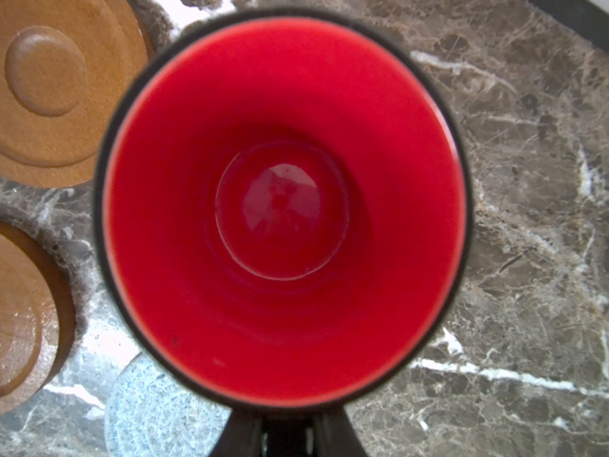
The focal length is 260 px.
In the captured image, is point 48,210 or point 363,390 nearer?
point 363,390

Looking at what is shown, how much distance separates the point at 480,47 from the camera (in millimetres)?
153

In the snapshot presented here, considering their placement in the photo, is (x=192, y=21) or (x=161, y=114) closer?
(x=161, y=114)

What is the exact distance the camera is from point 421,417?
17.5cm

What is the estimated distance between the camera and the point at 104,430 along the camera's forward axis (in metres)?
0.154

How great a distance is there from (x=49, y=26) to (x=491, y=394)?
325 millimetres

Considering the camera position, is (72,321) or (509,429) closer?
(72,321)

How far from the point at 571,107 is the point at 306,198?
16.8 cm

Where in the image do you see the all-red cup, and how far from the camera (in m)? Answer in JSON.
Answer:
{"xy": [286, 206], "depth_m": 0.134}

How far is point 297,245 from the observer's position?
0.136 m

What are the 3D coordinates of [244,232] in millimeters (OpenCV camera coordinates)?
(-32, 2, 133)

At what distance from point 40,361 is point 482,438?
0.280 metres

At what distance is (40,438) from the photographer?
15.0cm

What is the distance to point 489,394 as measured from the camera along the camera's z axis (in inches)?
7.01

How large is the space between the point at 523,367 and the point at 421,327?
0.567 ft

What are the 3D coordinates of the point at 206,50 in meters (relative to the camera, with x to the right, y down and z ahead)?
(-0.021, -0.036, 0.054)

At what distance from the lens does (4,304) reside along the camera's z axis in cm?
13.1

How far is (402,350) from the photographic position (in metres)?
0.066
